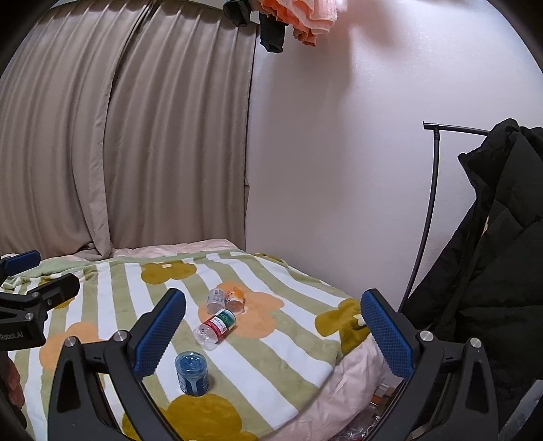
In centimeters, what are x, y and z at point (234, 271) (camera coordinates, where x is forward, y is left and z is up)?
(89.4, 16.5, -18.5)

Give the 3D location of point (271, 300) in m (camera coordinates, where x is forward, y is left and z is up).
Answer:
(0.758, 0.003, -0.267)

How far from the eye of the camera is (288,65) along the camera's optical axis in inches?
39.78

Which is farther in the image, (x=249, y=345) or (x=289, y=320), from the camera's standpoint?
(x=289, y=320)

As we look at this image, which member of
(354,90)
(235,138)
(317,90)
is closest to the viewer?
(354,90)

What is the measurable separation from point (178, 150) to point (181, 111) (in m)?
0.276

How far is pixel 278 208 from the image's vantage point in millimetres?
1321

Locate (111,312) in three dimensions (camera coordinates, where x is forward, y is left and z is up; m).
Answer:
(0.519, 0.558, -0.289)

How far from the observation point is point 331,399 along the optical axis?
41.2 cm

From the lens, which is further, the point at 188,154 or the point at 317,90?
the point at 188,154

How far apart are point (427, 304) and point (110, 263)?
1355 mm

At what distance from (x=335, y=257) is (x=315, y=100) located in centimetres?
84.6

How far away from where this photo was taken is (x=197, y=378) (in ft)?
1.060

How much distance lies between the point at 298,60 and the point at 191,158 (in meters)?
0.958

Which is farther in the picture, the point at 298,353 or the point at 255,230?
the point at 255,230

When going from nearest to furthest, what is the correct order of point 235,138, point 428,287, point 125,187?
point 428,287 < point 125,187 < point 235,138

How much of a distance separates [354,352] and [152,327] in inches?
25.29

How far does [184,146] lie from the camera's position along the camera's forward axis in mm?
1245

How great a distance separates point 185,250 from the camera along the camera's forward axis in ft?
3.926

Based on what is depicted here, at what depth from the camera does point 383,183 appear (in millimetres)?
782

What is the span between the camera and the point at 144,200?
46.95 inches

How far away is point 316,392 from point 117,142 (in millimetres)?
1552

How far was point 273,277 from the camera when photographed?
0.914 meters
